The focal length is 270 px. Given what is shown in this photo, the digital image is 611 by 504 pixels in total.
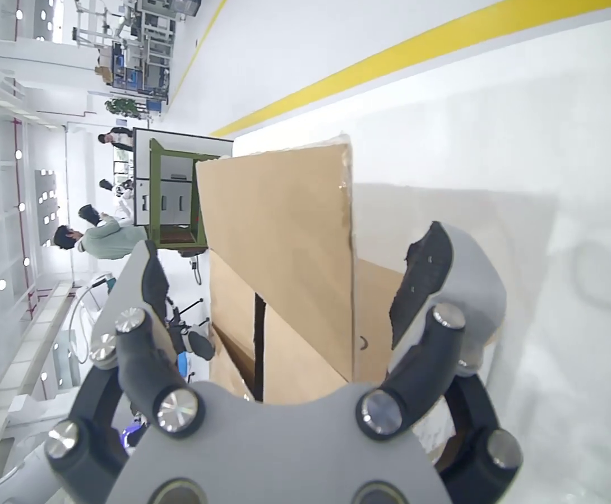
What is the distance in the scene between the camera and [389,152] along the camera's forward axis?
0.303m

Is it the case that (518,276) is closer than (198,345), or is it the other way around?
(518,276)

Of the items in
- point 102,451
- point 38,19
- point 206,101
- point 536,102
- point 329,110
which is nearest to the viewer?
point 102,451

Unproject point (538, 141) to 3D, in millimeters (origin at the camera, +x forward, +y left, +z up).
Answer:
(190, -173, 81)

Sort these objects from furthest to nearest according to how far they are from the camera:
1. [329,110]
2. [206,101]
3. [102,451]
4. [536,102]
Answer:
[206,101] > [329,110] > [536,102] > [102,451]

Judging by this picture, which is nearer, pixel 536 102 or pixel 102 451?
pixel 102 451

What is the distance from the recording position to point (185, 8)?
3.393 meters

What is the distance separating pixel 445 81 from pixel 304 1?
184.4 cm

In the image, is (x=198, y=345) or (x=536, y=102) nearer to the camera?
(x=536, y=102)

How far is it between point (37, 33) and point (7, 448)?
24.272 feet

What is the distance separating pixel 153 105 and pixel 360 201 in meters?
6.644

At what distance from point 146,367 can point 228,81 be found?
120.84 inches

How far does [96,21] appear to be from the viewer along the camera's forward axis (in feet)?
14.152

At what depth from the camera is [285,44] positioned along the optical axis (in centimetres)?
164.7

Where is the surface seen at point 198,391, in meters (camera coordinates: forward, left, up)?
(0.062, 0.025, -0.032)

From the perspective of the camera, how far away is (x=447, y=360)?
2.73 inches

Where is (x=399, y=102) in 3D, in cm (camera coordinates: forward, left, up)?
(28.2, -10.2, 16.3)

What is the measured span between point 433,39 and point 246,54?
1862 millimetres

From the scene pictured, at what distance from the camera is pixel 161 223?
1.951m

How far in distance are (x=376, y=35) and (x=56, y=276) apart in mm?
6981

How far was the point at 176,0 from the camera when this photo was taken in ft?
10.842

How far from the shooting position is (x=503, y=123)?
0.207 meters

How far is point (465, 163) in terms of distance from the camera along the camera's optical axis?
23.7cm
